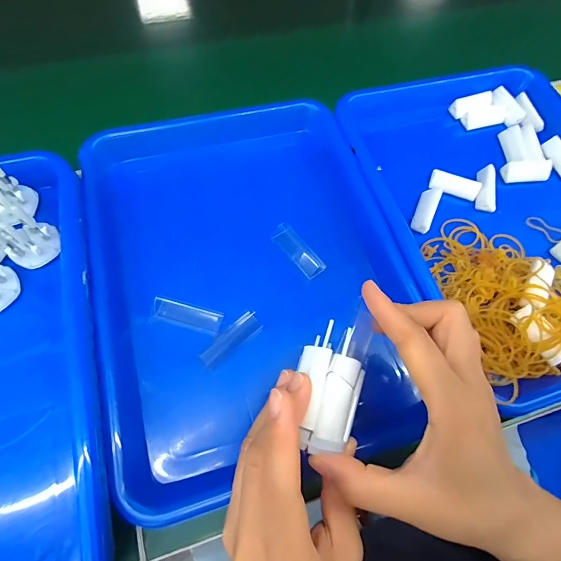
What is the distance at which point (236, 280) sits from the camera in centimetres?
32.3

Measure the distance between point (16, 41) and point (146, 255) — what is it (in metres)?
1.663

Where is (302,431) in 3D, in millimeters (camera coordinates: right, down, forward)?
(12, 81, 193)

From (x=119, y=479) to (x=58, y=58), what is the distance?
6.069ft

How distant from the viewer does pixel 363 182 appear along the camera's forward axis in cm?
33.0

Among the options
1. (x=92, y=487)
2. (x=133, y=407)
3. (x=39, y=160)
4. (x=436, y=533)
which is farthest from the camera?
(x=39, y=160)

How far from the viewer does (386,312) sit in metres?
0.204

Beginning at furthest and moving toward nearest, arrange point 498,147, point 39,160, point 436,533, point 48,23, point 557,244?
point 48,23 → point 498,147 → point 557,244 → point 39,160 → point 436,533

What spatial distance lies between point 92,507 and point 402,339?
20.0 centimetres

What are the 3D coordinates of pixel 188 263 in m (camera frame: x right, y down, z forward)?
(-0.084, -0.015, 0.329)

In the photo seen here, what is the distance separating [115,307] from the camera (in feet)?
0.931

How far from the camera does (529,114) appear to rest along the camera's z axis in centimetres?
38.3

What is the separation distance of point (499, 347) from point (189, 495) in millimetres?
251

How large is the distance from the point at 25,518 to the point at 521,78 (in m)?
0.591

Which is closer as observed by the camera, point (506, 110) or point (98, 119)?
point (506, 110)

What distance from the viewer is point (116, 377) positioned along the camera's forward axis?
256 millimetres

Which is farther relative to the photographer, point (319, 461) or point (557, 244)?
point (557, 244)

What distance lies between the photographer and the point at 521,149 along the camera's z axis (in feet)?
1.189

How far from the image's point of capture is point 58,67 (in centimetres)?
153.6

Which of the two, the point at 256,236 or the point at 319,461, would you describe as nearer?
the point at 319,461

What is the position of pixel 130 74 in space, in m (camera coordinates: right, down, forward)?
(-0.675, -0.926, 1.617)

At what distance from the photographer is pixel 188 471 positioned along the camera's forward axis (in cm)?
25.4

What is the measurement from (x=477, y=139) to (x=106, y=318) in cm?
41.0
